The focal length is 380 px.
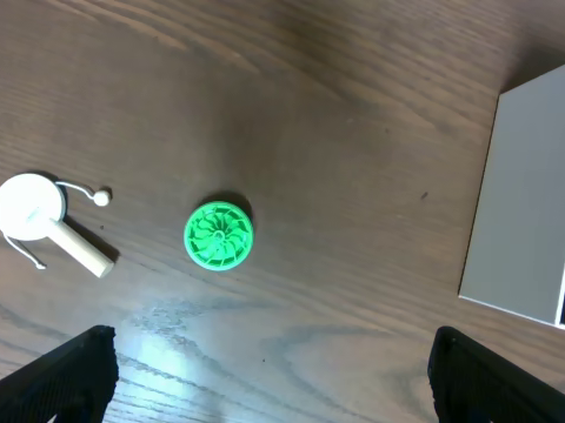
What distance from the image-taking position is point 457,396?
0.080 metres

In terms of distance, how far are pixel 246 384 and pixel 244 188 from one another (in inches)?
6.32

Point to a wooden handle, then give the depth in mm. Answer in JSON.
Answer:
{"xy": [81, 249], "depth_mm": 278}

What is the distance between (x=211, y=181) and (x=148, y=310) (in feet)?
0.377

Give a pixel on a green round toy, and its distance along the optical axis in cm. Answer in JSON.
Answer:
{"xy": [218, 235], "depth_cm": 28.5}

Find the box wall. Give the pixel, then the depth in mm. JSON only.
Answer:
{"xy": [530, 201], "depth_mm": 285}

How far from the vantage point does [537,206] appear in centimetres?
27.7

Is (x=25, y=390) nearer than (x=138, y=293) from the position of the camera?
Yes

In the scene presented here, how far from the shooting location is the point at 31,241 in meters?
0.287

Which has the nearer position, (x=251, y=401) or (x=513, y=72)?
(x=251, y=401)

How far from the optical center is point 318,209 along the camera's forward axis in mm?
323

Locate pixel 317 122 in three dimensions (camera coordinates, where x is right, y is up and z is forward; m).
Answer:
(0.029, 0.075, 0.325)

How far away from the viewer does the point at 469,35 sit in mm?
349

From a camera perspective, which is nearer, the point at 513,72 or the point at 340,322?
the point at 340,322

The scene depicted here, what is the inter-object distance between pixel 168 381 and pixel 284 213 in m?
0.164

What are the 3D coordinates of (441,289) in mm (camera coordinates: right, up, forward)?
(139, -68, 338)

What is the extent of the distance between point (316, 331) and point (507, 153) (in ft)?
0.715

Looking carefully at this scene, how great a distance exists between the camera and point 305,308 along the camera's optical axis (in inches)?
12.56

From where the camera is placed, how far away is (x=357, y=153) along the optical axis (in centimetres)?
32.9

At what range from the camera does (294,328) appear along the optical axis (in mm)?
317
